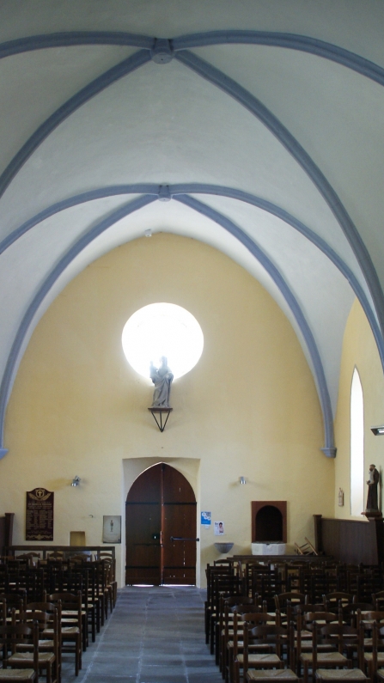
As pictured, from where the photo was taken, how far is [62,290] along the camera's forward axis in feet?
74.0

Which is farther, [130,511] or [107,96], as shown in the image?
[130,511]

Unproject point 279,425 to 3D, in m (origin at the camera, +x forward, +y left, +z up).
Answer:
(22.16, -2.27, -2.19)

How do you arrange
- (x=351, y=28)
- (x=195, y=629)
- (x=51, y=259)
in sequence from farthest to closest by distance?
(x=51, y=259) → (x=195, y=629) → (x=351, y=28)

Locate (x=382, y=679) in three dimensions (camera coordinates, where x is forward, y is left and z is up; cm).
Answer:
(746, -170, -301)

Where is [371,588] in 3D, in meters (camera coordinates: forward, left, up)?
(13.89, -2.96, -4.05)

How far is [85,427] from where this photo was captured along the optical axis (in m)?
22.0

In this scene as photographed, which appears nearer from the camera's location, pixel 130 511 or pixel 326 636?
pixel 326 636

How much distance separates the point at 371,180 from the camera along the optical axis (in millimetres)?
14921

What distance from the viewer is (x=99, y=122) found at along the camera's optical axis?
16274 mm

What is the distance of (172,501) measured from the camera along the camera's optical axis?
74.3 ft

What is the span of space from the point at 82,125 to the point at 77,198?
2961mm

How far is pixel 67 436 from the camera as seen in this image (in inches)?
865

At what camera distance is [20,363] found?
22.2m

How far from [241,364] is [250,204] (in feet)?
15.4

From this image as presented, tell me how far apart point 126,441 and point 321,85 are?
36.8 ft

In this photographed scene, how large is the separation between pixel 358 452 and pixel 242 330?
4.53m

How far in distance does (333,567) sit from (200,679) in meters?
6.50

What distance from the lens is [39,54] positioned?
13.1 meters

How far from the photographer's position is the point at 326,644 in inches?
340

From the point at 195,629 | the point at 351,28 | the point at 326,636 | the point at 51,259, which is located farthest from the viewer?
the point at 51,259

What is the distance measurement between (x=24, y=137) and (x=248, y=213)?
651 centimetres

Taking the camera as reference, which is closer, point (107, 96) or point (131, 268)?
point (107, 96)
